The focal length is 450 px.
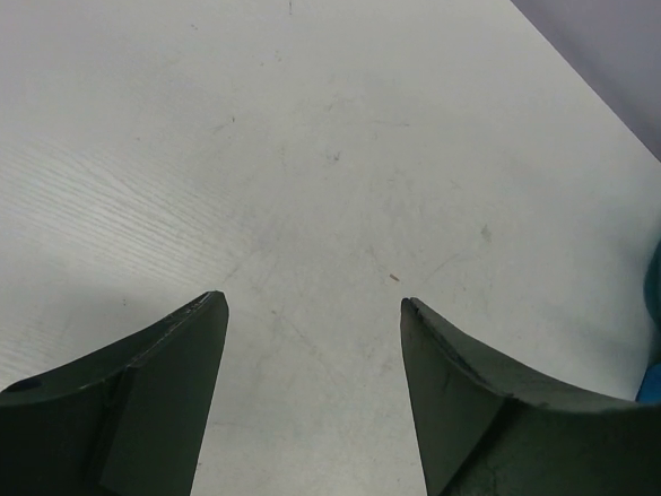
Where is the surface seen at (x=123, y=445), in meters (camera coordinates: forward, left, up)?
(0.077, 0.037, -0.035)

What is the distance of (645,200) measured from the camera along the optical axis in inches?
24.89

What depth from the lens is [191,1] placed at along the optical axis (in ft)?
1.132

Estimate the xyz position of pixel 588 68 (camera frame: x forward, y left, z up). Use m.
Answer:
(0.569, -0.330, 0.230)

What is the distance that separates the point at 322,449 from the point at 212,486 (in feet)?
0.315

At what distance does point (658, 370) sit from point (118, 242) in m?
0.697

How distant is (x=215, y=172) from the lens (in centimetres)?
34.8

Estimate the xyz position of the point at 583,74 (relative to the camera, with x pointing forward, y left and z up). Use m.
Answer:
(0.577, -0.329, 0.226)

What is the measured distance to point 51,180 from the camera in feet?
0.971

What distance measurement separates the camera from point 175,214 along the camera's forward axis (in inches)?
13.11

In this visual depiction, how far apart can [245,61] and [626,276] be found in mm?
565

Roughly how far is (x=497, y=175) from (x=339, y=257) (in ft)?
0.722

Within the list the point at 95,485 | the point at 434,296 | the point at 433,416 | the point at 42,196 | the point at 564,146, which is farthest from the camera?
the point at 564,146

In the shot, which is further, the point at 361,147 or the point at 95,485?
the point at 361,147

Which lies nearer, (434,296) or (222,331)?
(222,331)

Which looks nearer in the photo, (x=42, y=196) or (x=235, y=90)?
(x=42, y=196)

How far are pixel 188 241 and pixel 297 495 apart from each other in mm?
232

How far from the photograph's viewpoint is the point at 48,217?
294mm

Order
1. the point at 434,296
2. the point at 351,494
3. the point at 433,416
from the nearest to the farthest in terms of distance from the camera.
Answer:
the point at 433,416 < the point at 351,494 < the point at 434,296

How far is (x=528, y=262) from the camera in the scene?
0.513 metres

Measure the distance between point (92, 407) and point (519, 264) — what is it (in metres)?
0.506

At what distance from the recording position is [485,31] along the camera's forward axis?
1.622ft

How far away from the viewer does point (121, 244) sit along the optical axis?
31.5 cm
